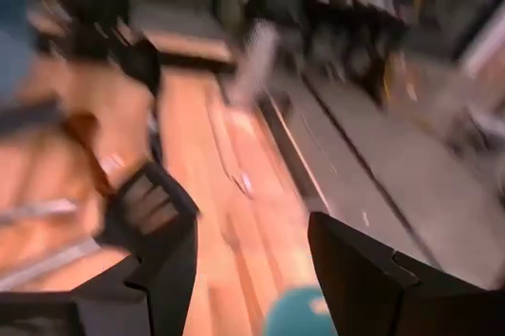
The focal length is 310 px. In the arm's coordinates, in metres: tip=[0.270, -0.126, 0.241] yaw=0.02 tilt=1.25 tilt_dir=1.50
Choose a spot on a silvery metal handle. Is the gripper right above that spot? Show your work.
Silvery metal handle: at (74, 252)
Going straight down, the gripper lands: below the picture
Offset right in the picture ≈ -0.128 m
Offset up in the picture ≈ 0.130 m
Picture right, in the arm's axes = (cos(yaw), sin(yaw)) = (cos(0.02), sin(0.02)) = (1.000, 0.020)
Picture up, in the arm's axes = (-sin(yaw), cos(yaw)) = (-0.020, 1.000)
Move = offset right × picture right + offset up × picture up = -0.128 × (1.000, 0.020) + 0.130 × (-0.020, 1.000) = (-0.131, 0.127) m
Target = tip + move = (0.270, -0.126) + (-0.131, 0.127) = (0.139, 0.001) m
Length of the move = √((-0.131)² + 0.127²) = 0.182 m
Lined up (within 0.02 m)? 0.182 ≥ 0.02, so no
